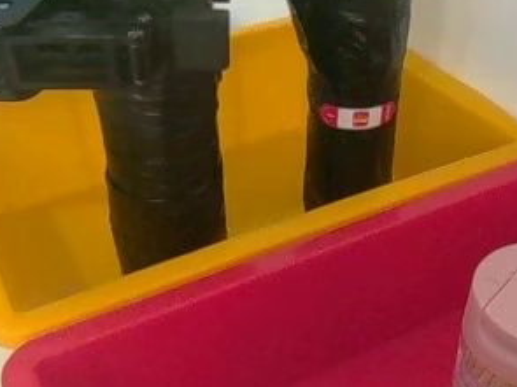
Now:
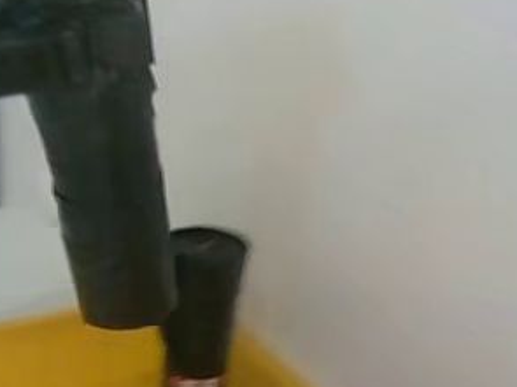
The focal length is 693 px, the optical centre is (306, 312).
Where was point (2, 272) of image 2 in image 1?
hidden
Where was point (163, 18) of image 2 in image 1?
out of view
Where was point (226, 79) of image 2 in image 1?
out of view
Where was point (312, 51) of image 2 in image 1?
out of view
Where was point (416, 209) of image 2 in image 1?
out of view
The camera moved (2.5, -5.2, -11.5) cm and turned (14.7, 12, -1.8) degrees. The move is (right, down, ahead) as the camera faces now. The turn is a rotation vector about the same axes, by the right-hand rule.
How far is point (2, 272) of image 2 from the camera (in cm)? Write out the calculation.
Same point in image 1: hidden, so can't triangulate
Depth by eye ≈ 65.8 cm
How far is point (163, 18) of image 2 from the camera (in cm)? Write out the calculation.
Same point in image 1: out of view, so can't triangulate
Depth by eye ≈ 52.0 cm
